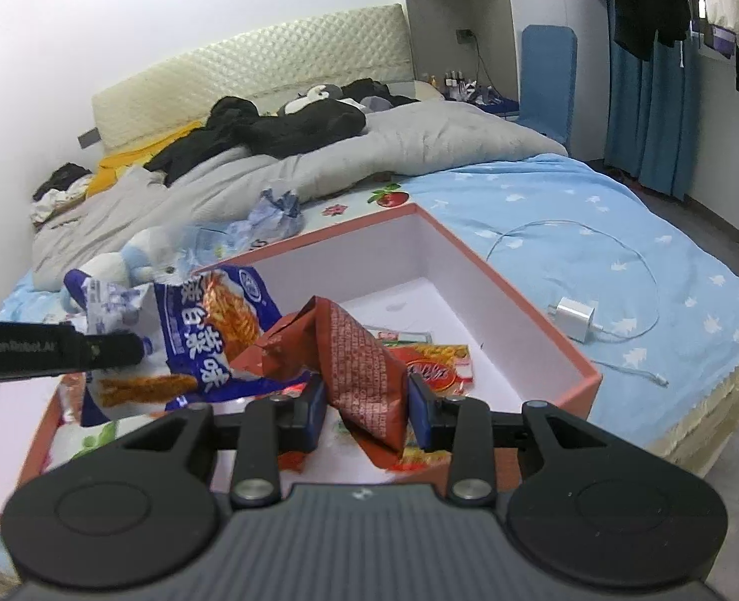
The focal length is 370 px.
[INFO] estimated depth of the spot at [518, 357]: 32 centimeters.
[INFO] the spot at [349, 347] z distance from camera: 14 centimeters.
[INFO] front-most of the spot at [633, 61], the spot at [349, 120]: The spot at [349, 120].
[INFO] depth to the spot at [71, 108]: 148 centimeters.
